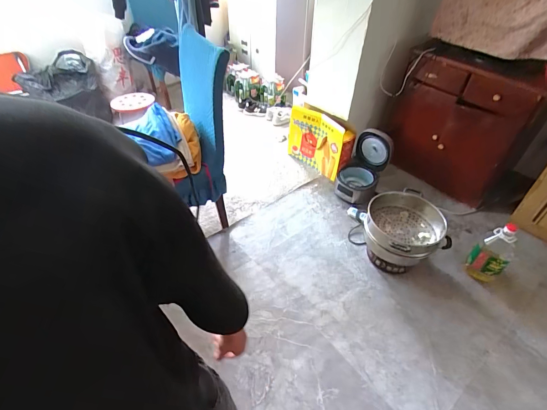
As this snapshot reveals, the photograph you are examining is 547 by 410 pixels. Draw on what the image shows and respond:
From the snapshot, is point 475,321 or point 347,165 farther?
point 347,165

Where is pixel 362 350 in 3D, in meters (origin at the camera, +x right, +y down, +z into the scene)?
(0.391, 0.642, 1.396)

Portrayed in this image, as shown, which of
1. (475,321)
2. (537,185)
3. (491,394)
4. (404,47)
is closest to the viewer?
(491,394)

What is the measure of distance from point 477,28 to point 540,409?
1743mm

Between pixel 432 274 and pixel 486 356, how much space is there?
417 mm

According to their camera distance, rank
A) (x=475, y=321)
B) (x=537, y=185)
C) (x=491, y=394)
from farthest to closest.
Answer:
(x=537, y=185), (x=475, y=321), (x=491, y=394)

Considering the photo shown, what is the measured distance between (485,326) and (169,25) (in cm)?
260.6

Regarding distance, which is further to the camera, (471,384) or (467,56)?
(467,56)

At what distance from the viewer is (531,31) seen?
1453 mm

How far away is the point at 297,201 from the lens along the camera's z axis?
6.621ft

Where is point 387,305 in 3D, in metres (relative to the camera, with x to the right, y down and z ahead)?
(0.558, 0.496, 1.554)

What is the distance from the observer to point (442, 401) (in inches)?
48.80

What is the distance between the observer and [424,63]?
175.8 centimetres

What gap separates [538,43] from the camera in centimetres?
147.3

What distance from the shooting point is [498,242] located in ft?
4.892

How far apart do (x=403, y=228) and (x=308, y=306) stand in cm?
62.2

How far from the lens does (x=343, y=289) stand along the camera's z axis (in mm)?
1607

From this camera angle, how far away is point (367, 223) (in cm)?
162.1

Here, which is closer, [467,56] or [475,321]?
[475,321]

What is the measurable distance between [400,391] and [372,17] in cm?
175.0

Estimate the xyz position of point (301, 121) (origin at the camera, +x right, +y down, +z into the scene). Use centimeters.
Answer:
(18.7, -55.5, 211.4)

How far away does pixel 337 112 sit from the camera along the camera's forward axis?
2.519 metres

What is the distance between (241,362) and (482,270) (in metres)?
1.261
